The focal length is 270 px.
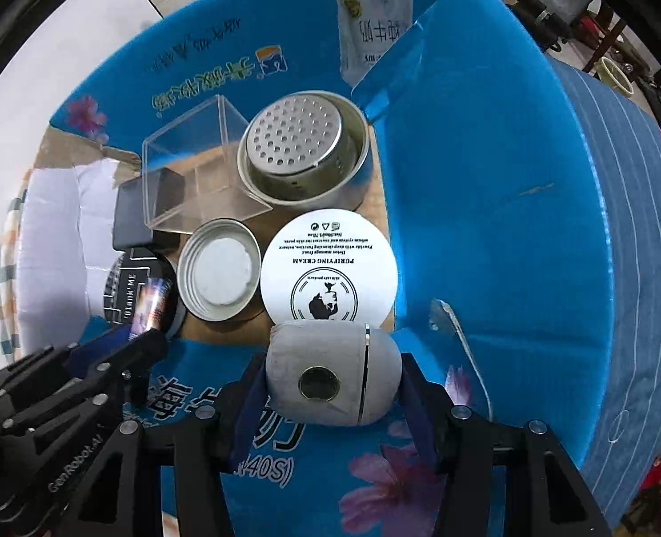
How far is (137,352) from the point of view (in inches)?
4.32

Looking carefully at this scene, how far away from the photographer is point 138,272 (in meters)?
0.155

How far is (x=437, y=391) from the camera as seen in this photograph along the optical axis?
0.083 m

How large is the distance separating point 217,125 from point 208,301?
0.126m

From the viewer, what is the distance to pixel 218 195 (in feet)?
0.579

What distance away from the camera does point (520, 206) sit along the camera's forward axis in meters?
0.073

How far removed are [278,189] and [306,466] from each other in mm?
116

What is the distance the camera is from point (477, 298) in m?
0.095

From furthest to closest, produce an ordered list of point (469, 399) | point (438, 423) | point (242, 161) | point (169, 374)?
point (169, 374) → point (242, 161) → point (469, 399) → point (438, 423)

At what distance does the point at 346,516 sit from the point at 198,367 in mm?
125

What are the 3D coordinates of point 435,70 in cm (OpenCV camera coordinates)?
(5.1, -9.9, 10.2)

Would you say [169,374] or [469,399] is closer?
[469,399]

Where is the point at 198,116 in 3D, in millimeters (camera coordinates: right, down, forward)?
(-95, -112, 160)

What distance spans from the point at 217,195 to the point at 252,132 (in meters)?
0.079

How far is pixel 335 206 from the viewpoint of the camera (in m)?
0.134

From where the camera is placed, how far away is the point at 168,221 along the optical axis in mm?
170

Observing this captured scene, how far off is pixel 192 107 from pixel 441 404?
22.4 cm

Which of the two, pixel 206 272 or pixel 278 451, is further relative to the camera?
pixel 206 272

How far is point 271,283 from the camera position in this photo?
122mm

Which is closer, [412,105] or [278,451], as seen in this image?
[278,451]

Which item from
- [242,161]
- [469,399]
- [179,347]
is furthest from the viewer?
[179,347]

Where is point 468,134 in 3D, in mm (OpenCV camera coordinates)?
(56, -56, 92)

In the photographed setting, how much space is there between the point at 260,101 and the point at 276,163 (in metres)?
0.088
